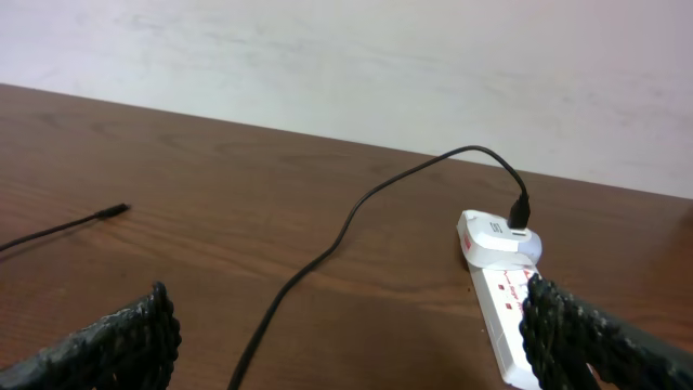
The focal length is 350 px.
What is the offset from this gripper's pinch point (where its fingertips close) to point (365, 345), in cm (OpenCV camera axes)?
(1.7, 8.3, 17.8)

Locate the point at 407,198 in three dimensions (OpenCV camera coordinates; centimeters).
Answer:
(8.5, 0.7, 46.7)

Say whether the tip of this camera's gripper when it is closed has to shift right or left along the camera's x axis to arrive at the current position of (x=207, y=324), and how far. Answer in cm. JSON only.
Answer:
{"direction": "left", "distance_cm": 10.6}

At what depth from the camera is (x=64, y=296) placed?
0.919 feet

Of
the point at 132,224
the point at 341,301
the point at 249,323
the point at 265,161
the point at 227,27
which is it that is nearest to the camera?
the point at 249,323

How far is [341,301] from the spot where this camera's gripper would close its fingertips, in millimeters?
220

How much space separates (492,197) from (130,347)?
1.609 ft

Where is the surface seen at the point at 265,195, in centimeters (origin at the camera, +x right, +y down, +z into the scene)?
(-9.6, 0.3, 43.7)

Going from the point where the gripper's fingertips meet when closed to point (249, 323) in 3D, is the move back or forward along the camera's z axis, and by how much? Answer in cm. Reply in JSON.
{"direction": "forward", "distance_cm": 18.3}

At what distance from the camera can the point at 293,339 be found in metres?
0.270

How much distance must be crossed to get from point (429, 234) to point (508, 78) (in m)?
0.308

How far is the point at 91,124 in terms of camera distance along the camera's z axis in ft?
1.819

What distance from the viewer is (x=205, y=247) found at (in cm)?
34.5

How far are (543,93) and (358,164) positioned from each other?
1.021 feet

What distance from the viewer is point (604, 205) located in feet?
1.676

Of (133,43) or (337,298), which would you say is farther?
(133,43)

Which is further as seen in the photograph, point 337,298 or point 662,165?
point 662,165

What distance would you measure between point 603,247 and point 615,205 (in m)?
0.137

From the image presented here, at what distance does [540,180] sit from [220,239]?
19.30 inches

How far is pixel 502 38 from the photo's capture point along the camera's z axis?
0.516 meters

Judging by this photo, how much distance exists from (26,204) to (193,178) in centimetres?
16.9

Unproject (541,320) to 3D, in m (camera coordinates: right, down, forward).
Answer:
(0.047, 0.030, 0.083)

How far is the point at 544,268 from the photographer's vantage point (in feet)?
1.235

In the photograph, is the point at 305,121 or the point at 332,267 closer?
the point at 332,267

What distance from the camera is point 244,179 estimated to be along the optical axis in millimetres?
464

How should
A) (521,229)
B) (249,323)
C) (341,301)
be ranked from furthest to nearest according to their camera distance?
(521,229) > (341,301) > (249,323)

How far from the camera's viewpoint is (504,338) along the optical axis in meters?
0.269
